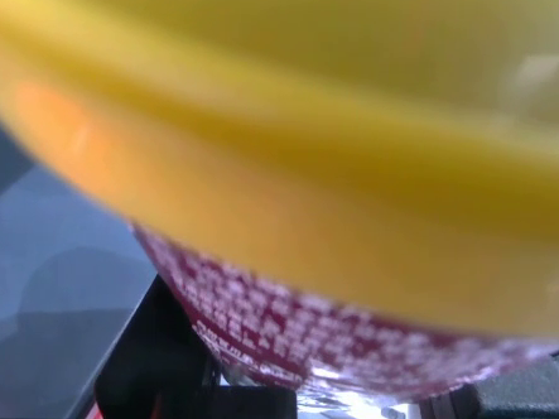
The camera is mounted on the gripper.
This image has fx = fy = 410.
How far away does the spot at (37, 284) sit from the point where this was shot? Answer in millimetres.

262mm

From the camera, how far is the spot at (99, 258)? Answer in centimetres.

28.6cm

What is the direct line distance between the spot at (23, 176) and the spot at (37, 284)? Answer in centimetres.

9.6cm

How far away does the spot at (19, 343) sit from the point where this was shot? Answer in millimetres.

238mm

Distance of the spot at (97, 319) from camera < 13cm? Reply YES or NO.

NO

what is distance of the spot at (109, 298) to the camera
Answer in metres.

0.270m

